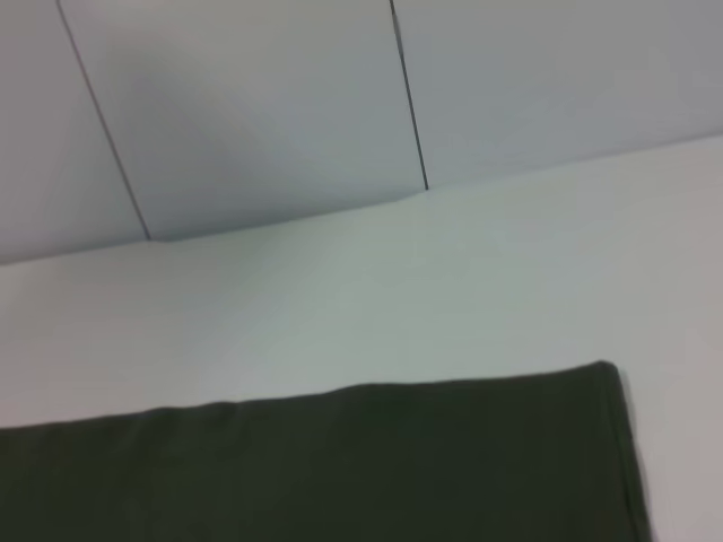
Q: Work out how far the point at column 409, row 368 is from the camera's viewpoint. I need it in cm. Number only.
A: 51.1
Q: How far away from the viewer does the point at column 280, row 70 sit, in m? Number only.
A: 0.813
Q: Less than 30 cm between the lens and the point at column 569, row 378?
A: no
